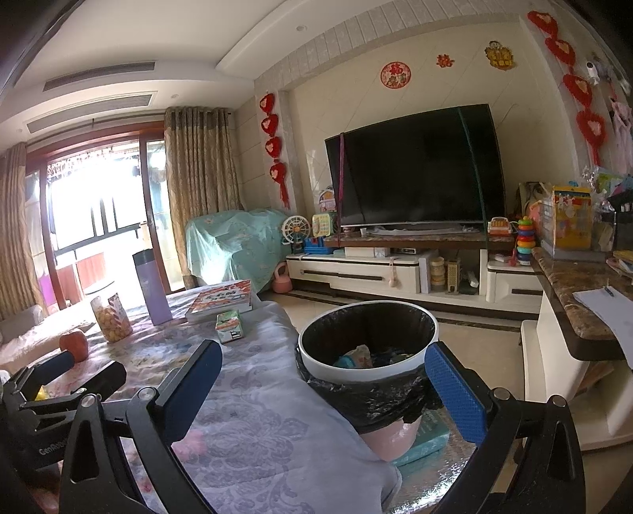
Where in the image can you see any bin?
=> <368, 340>
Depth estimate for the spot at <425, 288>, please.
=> 127.9 centimeters from the camera.
